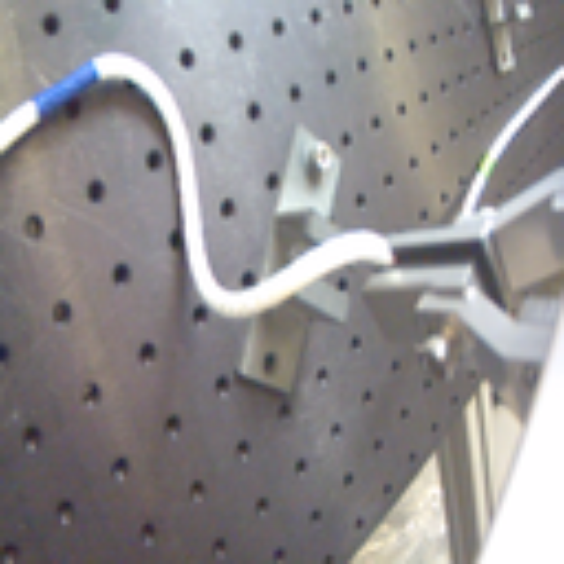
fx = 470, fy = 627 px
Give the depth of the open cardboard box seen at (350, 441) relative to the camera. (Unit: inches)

I can't answer that: there isn't an open cardboard box in the photo.

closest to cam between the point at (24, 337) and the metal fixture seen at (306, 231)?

The point at (24, 337)

